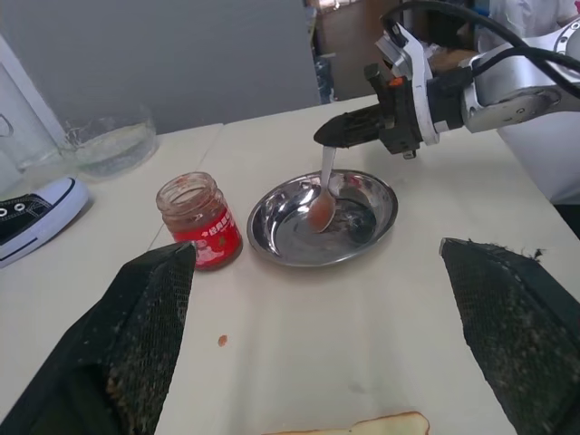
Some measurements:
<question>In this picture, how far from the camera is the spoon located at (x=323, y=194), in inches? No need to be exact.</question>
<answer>It's roughly 14 in from the lens.</answer>
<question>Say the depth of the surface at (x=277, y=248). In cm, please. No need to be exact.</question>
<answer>I'd estimate 33 cm.</answer>
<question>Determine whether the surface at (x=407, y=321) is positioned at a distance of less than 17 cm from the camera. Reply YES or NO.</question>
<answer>NO</answer>
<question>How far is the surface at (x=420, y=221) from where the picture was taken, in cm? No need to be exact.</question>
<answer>It's 33 cm away.</answer>
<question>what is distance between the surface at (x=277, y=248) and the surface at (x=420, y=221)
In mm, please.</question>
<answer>I get 132 mm.</answer>
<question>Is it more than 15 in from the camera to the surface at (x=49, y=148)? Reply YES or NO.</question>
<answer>YES</answer>
